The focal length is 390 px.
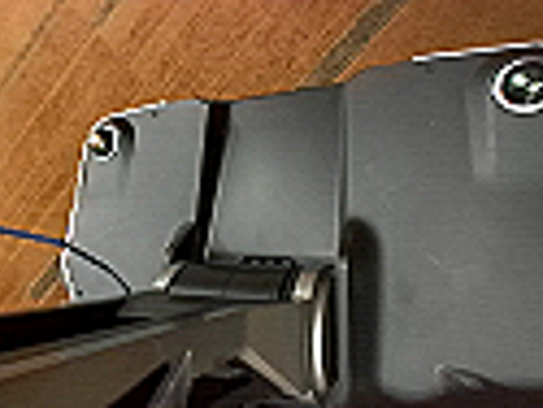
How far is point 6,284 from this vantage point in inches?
39.21

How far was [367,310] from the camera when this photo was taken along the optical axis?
0.390 meters

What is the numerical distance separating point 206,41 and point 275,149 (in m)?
0.457

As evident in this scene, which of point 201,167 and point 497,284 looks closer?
point 497,284

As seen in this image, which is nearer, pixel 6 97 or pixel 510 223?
pixel 510 223

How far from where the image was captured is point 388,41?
0.701 m

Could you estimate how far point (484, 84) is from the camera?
0.402 metres

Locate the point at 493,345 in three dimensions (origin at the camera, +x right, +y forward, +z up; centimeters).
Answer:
(19.8, 36.0, -12.7)

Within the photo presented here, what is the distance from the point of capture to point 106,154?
57.1cm

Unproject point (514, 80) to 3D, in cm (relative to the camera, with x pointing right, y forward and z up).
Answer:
(23.4, 38.7, 11.9)

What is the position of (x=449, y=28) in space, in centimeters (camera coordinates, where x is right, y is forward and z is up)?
(29.5, 66.5, 29.4)

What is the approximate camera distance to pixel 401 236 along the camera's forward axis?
0.400 meters

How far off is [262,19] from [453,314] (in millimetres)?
671

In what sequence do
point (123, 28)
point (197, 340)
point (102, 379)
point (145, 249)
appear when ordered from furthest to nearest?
point (123, 28) > point (145, 249) > point (197, 340) > point (102, 379)

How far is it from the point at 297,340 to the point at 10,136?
1069 millimetres

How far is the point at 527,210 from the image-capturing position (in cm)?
37.3

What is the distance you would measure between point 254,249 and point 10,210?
839 mm

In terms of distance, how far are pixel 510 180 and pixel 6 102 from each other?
1211 mm

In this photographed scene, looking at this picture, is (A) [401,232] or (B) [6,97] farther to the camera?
(B) [6,97]

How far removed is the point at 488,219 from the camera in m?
0.382

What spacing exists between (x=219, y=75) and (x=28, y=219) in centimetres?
62.1

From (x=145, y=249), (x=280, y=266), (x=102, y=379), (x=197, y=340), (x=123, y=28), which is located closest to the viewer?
(x=102, y=379)

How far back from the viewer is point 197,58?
848 millimetres
